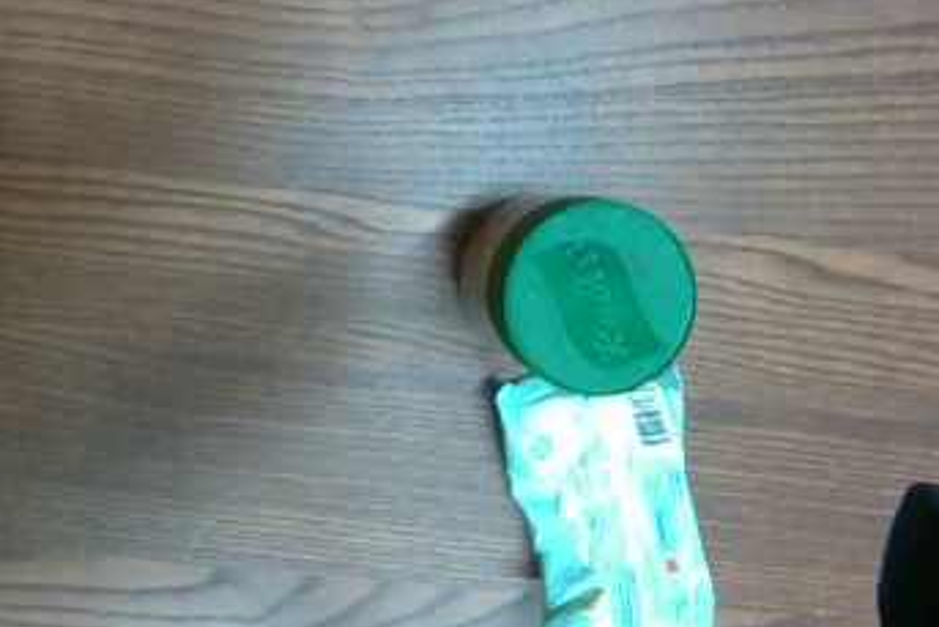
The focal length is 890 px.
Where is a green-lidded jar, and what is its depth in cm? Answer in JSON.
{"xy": [576, 272], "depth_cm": 29.3}
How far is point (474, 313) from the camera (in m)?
0.347
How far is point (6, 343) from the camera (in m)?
0.366
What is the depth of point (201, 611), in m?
0.376
